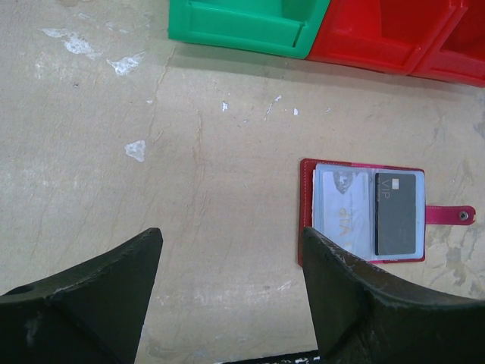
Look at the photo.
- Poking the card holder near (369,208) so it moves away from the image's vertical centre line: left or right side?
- Left.
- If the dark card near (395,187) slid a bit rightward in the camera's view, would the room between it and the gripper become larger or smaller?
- Larger.
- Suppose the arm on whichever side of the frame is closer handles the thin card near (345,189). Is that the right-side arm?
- Yes.
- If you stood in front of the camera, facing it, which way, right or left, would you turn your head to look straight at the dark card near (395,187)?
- Left.
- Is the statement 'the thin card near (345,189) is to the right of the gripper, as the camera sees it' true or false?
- True.
